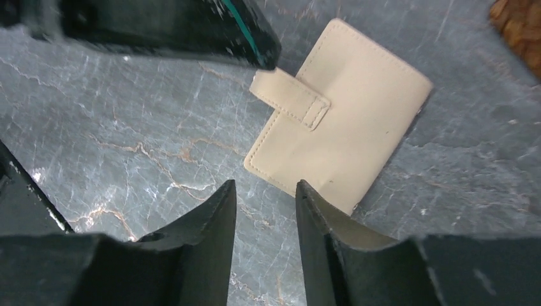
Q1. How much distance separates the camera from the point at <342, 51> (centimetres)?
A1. 16.3

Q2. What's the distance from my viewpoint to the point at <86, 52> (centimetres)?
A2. 25.8

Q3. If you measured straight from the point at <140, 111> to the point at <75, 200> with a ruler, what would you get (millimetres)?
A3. 110

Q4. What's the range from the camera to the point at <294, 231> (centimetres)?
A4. 20.2

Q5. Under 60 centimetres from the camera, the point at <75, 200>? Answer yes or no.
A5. Yes.

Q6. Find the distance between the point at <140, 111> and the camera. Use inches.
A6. 9.5

